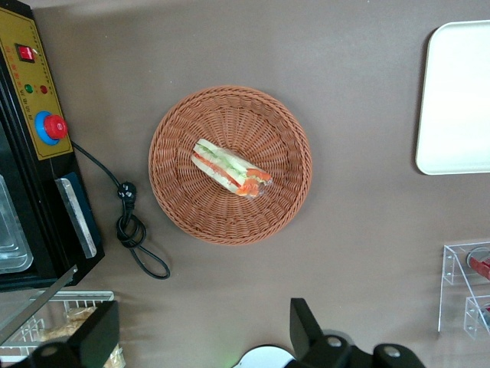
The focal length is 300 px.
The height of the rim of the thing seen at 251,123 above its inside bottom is 4.1 cm.
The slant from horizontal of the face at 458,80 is 1 deg.
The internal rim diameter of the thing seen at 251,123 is 27.3 cm.
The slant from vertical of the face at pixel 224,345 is 90 deg.
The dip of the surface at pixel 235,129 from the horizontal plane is 4 deg.
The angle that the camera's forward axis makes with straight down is 15 deg.
